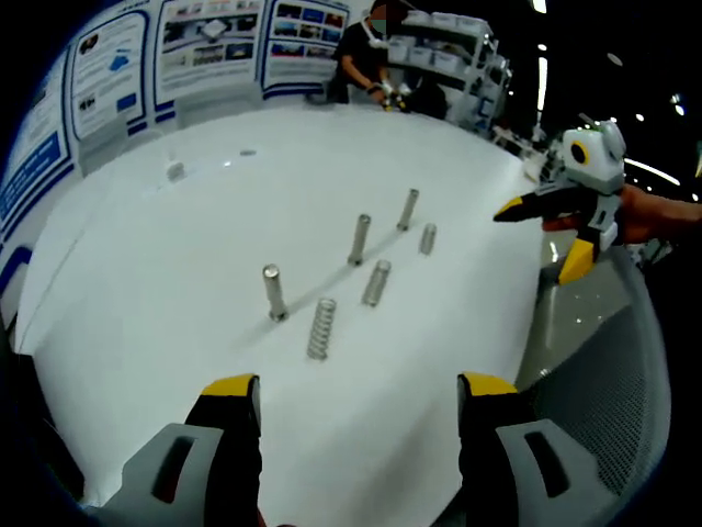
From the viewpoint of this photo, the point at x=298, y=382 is 15.9 centimeters away.
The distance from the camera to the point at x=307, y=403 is 14.9 centimeters.
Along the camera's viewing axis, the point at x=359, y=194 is 35.6 centimeters out.
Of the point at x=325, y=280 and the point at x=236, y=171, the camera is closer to the point at x=325, y=280.
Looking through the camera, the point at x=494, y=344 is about 20.5 centimeters away.
